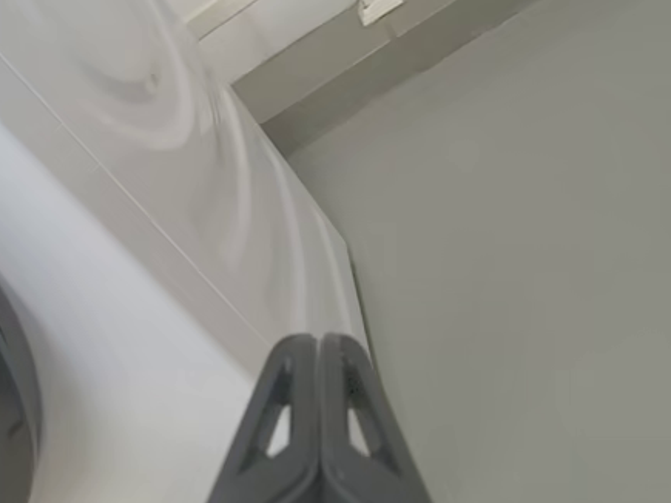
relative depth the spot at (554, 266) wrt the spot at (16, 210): 32.1 centimetres
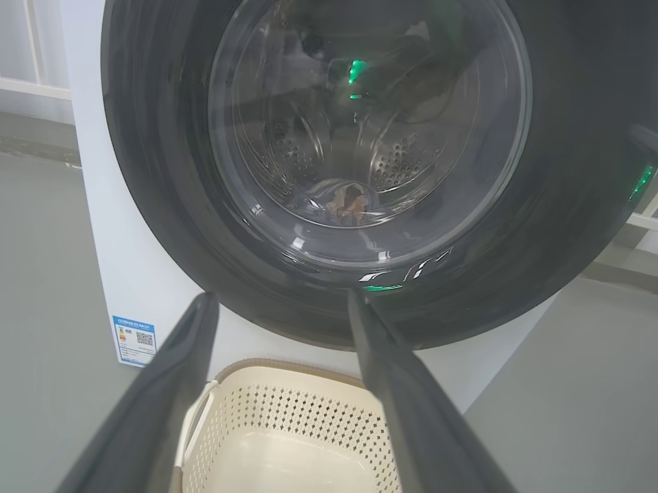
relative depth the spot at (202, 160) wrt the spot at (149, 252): -6.5 centimetres
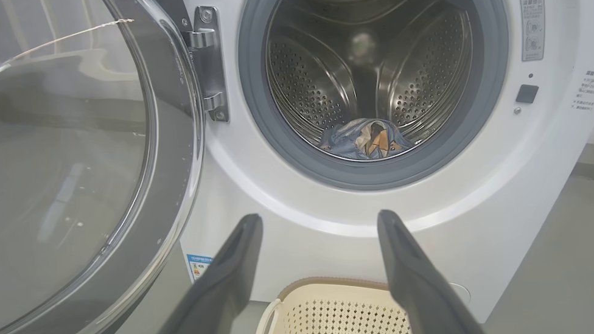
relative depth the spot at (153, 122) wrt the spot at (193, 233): -22.4 centimetres
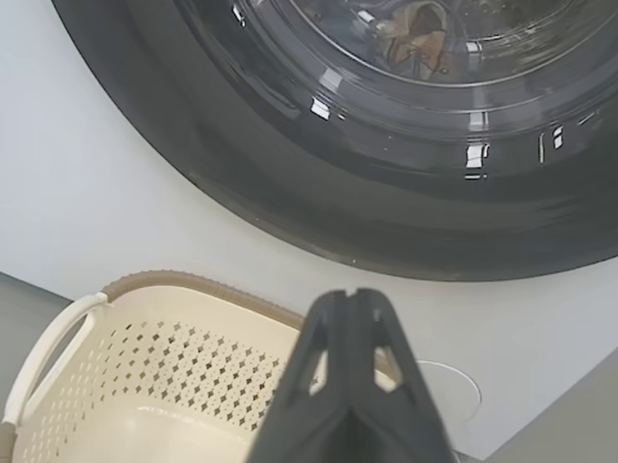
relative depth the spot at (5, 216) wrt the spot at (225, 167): 11.0 centimetres
